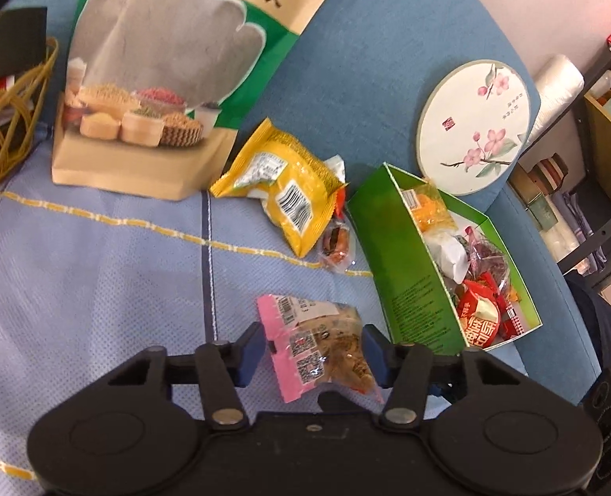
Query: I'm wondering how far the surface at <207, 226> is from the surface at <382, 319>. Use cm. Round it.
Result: 17 cm
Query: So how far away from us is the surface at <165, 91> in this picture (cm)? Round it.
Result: 15 cm
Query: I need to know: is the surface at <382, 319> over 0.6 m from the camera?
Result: No
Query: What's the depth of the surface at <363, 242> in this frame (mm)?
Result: 306 mm
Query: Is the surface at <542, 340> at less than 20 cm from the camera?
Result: No
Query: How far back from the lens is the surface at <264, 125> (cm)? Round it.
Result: 25 cm
